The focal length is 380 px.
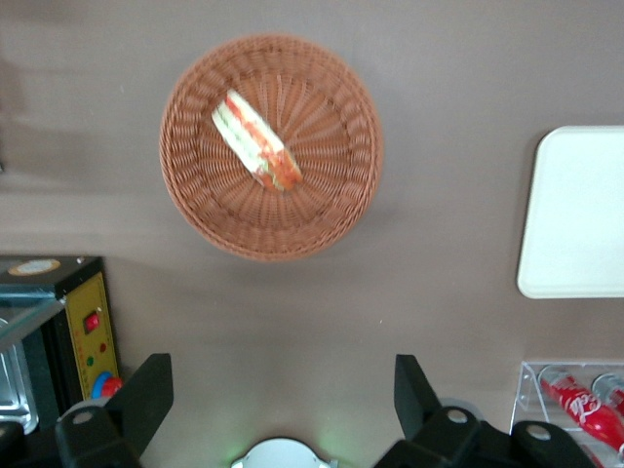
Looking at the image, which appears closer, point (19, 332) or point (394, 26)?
point (19, 332)

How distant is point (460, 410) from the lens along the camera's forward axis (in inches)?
4.13

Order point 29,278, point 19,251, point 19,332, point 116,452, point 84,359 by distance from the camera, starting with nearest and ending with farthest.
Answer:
1. point 116,452
2. point 19,332
3. point 29,278
4. point 84,359
5. point 19,251

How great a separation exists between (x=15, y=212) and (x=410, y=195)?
0.603m

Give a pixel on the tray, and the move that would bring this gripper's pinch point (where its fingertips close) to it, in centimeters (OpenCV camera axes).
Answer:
(575, 214), offset (41.3, -9.1, 41.4)

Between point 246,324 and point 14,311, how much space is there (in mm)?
312

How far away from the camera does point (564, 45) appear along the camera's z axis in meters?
0.512

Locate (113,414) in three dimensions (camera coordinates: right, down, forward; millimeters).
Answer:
(-60, 53, 113)

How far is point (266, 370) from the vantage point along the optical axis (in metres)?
0.656

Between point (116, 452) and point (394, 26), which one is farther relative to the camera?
point (394, 26)

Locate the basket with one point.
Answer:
(200, 210)

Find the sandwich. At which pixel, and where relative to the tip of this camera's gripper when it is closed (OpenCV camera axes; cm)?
(257, 141), offset (-5.6, -16.9, 28.9)

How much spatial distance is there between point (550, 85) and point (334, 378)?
56.3 centimetres

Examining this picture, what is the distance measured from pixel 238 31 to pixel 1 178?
413mm

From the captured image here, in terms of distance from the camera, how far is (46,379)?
49.8 centimetres

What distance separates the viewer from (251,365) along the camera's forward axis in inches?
25.68

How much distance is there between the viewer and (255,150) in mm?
455

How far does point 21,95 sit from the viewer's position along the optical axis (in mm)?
526

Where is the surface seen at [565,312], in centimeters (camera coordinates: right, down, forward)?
(42.0, 12.3, 62.7)

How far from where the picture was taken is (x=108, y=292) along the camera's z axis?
24.06 inches
